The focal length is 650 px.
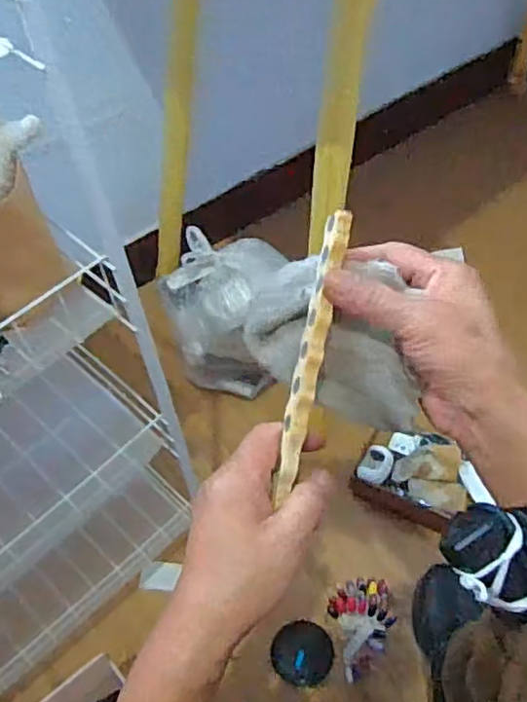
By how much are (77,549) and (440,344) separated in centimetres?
68.9

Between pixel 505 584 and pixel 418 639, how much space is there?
0.560m

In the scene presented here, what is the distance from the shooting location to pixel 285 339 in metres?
0.411

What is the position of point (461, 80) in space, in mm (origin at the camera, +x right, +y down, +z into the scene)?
(443, -595, 1525)

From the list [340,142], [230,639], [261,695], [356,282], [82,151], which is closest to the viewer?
[230,639]

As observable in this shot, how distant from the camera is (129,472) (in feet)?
2.280

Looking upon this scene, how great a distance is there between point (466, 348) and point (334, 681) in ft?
2.098

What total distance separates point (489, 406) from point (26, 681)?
0.747m

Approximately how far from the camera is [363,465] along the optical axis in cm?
91.6

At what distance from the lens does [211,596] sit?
1.050 ft

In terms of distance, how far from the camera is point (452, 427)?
14.23 inches

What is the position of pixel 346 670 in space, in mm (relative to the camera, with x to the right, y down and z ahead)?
(109, 420, 810)

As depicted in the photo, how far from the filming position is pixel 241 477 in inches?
13.38

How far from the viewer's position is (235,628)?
314mm

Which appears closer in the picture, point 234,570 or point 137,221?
point 234,570

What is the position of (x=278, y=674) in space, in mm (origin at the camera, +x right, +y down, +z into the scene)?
(19, 428, 817)

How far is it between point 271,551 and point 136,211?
905 millimetres

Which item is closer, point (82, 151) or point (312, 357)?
point (312, 357)

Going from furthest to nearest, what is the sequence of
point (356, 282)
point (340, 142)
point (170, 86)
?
point (170, 86) > point (340, 142) > point (356, 282)

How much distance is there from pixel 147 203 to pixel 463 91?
827mm

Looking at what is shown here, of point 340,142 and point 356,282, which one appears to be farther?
point 340,142

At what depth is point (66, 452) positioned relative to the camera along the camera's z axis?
2.408 ft

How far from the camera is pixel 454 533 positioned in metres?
0.342
